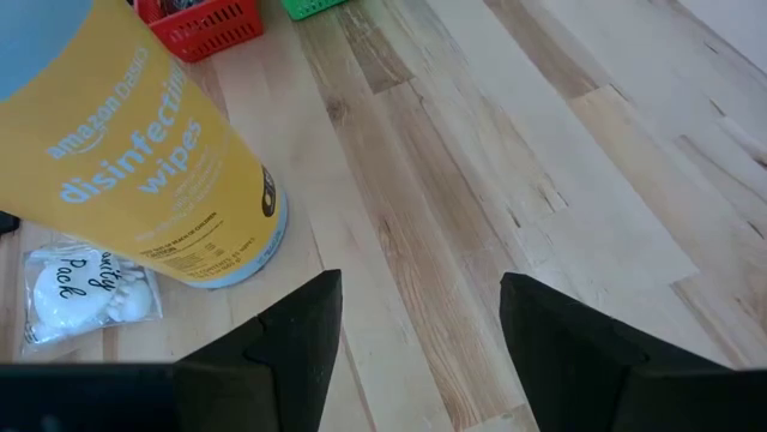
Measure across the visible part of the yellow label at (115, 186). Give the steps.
True span ≈ 9.5 cm
Edge pixels: (65, 232), (210, 103)
Span in pixels = √((210 - 65)² + (232 - 103)²) = 194 px
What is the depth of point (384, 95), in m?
0.34
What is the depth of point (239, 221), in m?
0.24
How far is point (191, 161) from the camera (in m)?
0.20
